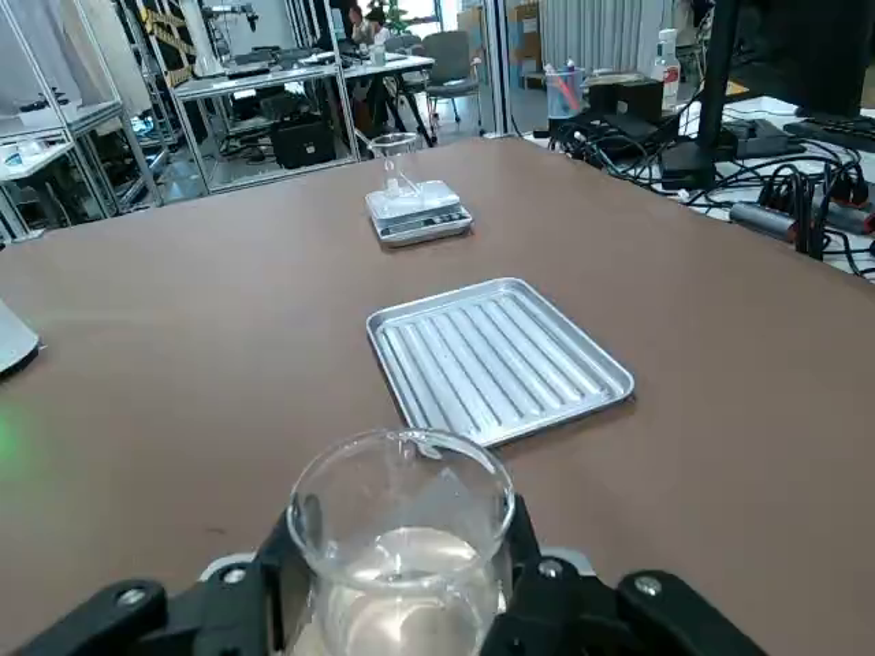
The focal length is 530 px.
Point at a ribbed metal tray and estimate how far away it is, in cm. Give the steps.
Pixel: (484, 362)
Endpoints: (395, 392), (580, 330)
Size in pixels = sqrt((580 - 395)^2 + (392 - 330)^2) = 195 px
Physical size ≈ 19.5 cm
Distance = focal length * physical size / size in pixels = 530 * 19.5 / 195 = 53.0 cm
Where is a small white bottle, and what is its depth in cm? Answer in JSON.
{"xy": [666, 67], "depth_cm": 129.6}
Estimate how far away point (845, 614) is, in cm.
29.0
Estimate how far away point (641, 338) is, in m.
0.53
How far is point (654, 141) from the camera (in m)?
1.04
